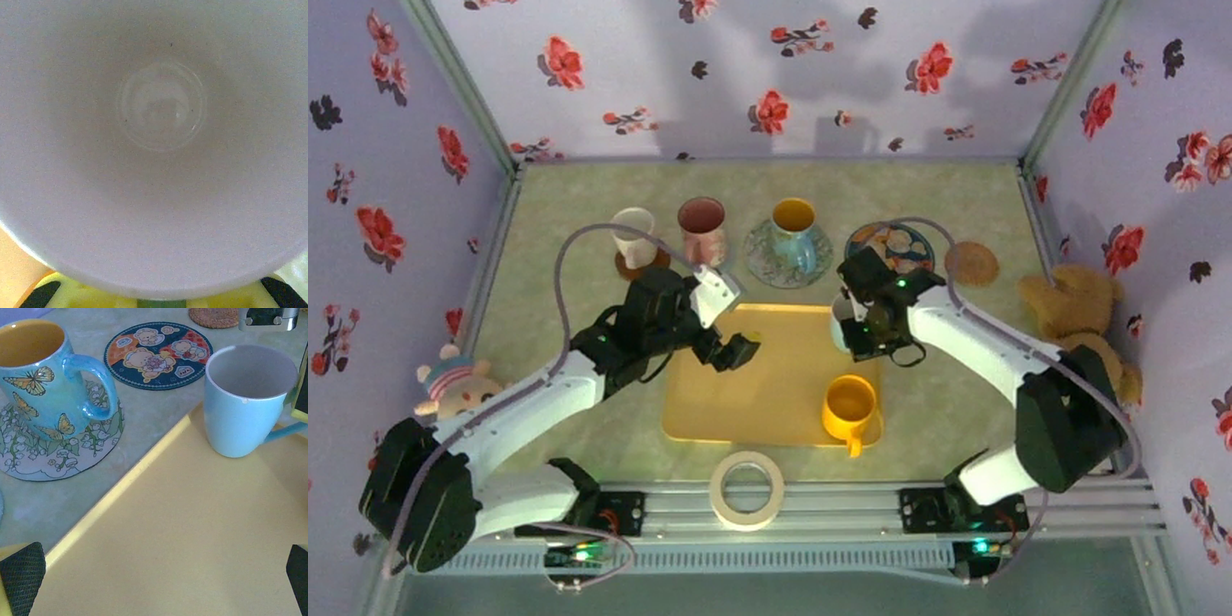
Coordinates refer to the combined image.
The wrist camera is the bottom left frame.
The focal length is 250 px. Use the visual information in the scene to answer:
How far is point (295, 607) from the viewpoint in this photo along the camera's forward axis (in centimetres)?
21.7

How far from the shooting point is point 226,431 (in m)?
0.259

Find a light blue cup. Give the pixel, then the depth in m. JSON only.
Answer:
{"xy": [248, 404], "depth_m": 0.221}

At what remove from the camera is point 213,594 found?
0.742ft

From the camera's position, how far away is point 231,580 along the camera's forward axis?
0.759 ft

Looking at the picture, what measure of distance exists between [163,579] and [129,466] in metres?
0.134

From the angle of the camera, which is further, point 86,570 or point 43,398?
point 43,398

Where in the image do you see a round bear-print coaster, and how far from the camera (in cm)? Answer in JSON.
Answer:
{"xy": [158, 354], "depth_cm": 41.8}

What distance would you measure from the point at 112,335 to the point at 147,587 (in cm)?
41.9

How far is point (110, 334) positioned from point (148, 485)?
0.320 meters

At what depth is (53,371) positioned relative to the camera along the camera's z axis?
0.805 ft

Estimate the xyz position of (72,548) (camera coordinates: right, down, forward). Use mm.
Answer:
(-82, 87, 253)

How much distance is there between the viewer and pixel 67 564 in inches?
9.68

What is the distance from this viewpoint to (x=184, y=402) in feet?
1.182

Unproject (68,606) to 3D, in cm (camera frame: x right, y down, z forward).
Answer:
(-7.7, 13.0, 22.7)

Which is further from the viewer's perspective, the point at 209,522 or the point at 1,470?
the point at 1,470

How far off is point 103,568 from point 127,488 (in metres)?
0.087

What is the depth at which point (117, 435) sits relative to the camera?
1.085ft
